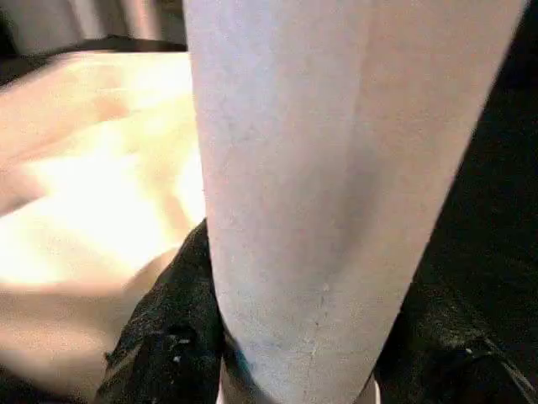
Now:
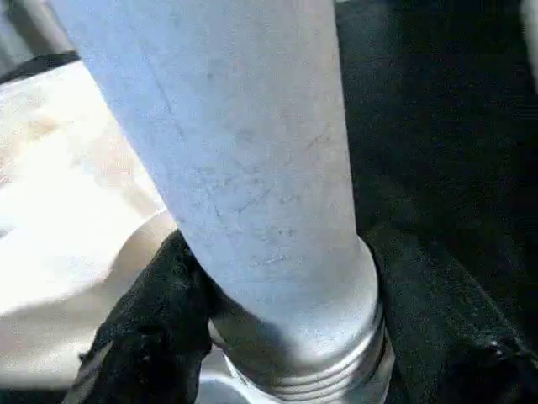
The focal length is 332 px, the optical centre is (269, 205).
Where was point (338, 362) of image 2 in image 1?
out of view
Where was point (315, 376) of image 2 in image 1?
out of view
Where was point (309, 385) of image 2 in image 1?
out of view
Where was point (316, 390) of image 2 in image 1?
out of view
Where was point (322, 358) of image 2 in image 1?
out of view
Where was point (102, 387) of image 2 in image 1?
on the gripper
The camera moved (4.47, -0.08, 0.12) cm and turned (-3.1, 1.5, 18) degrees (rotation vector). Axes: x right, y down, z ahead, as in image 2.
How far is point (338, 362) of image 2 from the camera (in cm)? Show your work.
Same point in image 1: out of view, so can't triangulate
Estimated depth ≈ 8.6 cm
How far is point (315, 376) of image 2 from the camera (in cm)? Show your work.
Same point in image 1: out of view, so can't triangulate
Estimated depth ≈ 8.8 cm
